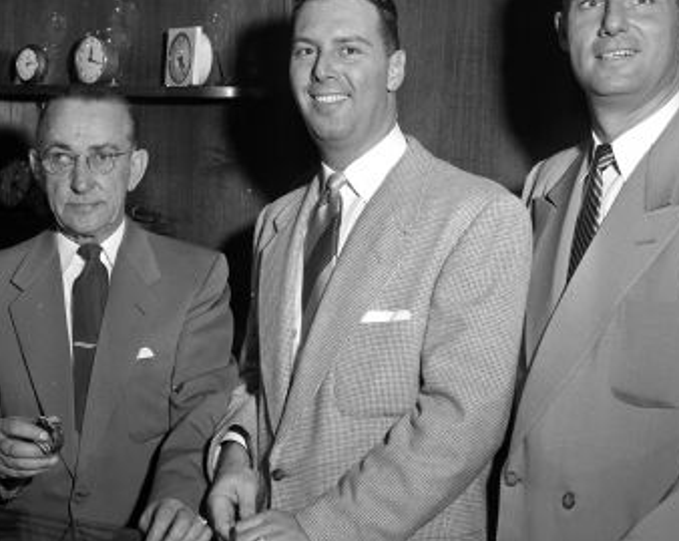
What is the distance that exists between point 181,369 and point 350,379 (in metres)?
0.60

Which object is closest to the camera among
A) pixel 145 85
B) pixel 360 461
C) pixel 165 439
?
pixel 360 461

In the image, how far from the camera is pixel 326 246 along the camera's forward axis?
2.24 meters

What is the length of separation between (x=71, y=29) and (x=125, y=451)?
2.13 meters

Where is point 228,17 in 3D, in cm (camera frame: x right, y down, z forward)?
(-39, -89, 384)

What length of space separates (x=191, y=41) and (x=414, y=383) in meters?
2.13

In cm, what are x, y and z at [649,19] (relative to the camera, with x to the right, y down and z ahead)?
(62, -50, 216)

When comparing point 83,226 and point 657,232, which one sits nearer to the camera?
point 657,232

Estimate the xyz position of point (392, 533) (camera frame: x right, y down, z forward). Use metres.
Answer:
(0.09, 0.43, 1.81)

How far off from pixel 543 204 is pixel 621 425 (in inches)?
22.8

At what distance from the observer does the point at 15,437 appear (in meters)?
2.15

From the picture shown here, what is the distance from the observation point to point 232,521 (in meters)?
1.96

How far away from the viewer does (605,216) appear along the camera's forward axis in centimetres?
209

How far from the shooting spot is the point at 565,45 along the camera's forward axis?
230 centimetres

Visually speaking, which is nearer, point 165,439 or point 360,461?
point 360,461

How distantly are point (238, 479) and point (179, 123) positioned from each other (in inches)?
86.1

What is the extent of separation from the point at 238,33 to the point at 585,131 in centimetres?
127

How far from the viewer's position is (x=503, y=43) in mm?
3497

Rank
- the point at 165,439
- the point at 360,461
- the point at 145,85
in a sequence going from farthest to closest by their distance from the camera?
the point at 145,85
the point at 165,439
the point at 360,461

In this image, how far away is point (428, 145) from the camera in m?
3.59

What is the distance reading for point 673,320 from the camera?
191 centimetres

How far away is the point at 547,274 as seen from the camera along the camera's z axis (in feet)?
7.19

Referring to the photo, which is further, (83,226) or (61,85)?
(61,85)
